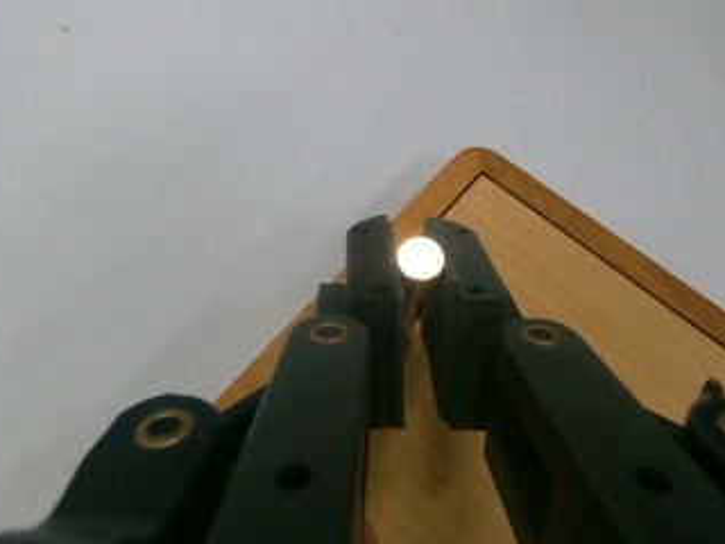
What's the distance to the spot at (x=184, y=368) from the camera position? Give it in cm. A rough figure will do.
approximately 13 cm
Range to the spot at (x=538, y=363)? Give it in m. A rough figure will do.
approximately 0.07 m
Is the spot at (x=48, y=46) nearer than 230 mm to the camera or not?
yes
